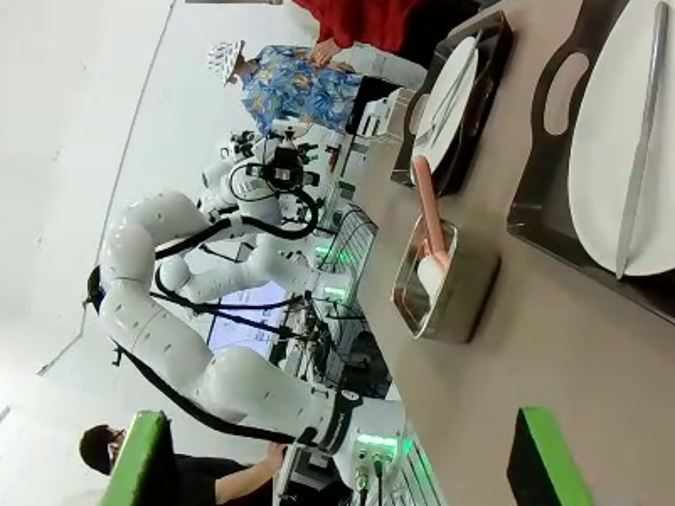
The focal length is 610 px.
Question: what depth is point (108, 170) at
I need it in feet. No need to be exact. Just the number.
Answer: 17

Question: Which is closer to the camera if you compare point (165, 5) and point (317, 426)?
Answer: point (317, 426)

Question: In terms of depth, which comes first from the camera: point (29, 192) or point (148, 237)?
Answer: point (148, 237)

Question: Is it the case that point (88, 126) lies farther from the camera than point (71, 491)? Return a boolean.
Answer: true

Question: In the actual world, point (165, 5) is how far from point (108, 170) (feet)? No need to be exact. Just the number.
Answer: 5

